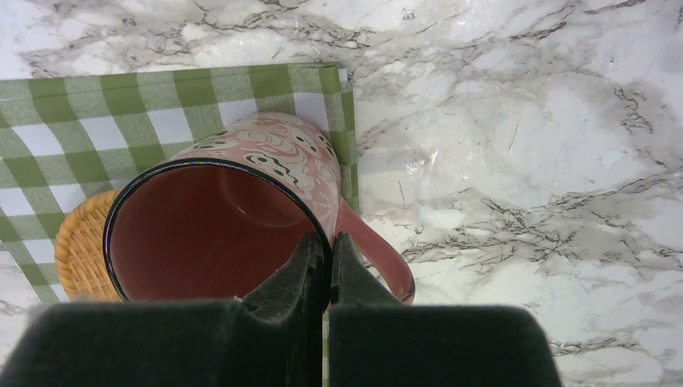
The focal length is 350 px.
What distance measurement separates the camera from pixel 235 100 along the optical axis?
225 mm

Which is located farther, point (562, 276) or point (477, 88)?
point (562, 276)

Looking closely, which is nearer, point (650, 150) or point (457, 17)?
point (457, 17)

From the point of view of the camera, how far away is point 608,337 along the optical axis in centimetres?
30.6

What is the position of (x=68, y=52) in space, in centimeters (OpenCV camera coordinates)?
(-17.7, -9.2, 22.2)

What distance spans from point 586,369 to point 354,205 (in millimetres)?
280

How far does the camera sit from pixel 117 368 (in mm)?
30

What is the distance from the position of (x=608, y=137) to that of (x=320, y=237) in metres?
0.214

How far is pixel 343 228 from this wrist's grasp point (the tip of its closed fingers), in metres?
0.012

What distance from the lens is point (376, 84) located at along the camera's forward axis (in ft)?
0.723

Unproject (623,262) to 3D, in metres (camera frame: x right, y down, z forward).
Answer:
(0.219, 0.052, 0.270)

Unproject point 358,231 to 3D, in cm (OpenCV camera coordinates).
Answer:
(0.7, 1.7, 16.4)

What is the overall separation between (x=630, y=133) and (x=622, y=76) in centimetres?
3.9

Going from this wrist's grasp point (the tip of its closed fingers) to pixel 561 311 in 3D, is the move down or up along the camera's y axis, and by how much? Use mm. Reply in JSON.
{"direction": "down", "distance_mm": 80}

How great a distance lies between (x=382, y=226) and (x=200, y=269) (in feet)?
0.460

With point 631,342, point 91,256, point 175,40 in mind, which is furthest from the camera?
point 631,342

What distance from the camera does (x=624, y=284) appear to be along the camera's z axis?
0.279 metres

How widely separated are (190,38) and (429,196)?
0.620 ft

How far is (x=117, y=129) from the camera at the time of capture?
0.787 ft

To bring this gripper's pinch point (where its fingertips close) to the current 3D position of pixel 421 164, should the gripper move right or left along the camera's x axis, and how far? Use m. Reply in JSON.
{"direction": "right", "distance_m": 0.060}

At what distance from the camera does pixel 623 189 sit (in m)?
0.242

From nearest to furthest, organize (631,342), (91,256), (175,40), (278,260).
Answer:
(278,260), (175,40), (91,256), (631,342)

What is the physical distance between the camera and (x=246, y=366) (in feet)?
0.123

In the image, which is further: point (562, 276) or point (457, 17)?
point (562, 276)

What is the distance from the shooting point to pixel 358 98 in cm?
22.6

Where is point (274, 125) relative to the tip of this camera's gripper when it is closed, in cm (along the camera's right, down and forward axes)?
(-3.2, -5.6, 3.7)

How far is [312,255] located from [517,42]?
18.2cm
